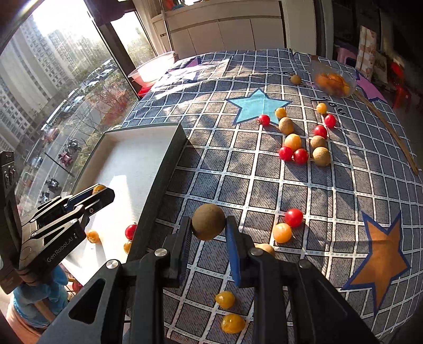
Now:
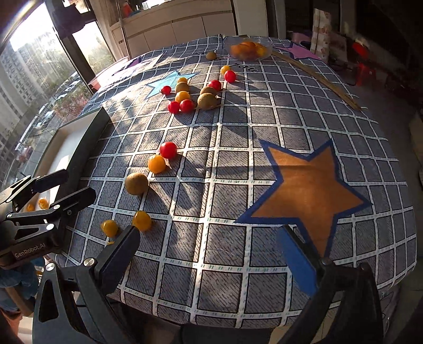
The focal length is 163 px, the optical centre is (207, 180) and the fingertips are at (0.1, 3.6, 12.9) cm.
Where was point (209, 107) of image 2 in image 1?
[324, 164]
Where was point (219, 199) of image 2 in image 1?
[334, 272]
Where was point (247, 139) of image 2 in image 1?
[354, 210]
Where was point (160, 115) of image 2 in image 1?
[266, 157]
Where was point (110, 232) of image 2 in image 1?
[229, 305]
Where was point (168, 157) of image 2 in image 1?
[293, 225]
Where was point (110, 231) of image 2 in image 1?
[229, 304]
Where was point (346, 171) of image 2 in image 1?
[404, 241]
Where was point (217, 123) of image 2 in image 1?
[331, 187]
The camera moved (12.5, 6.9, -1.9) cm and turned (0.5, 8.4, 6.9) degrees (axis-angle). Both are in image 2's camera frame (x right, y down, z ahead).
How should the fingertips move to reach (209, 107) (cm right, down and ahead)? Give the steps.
Match in image 1: (324, 164)
Lens distortion: too large to triangulate
Depth ≈ 21.9 cm
Right of the camera ≈ 0.3 cm
Down from the camera ≈ -10.6 cm
Offset = (right, down, depth) - fingertips = (0.3, -10.6, 21.9) - (0.1, 3.6, 12.9) = (0.2, -14.2, 9.0) cm
Between the fingers? no
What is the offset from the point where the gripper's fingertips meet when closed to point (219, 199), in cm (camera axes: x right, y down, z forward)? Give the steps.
Match in image 1: (334, 272)
Lens distortion: too large to triangulate
Depth ≈ 15.8 cm
Right of the camera = (x - centre x) * depth / focal length = (219 - 207) * 15.8 / 163 = 1.2 cm
Down from the camera = (y - centre y) * depth / focal length = (199 - 180) * 15.8 / 163 = 1.8 cm
Offset = (right, down, depth) - fingertips = (1.2, 1.8, 15.8) - (0.1, 3.6, 12.9) = (1.1, -1.8, 2.9) cm
Between the fingers? no
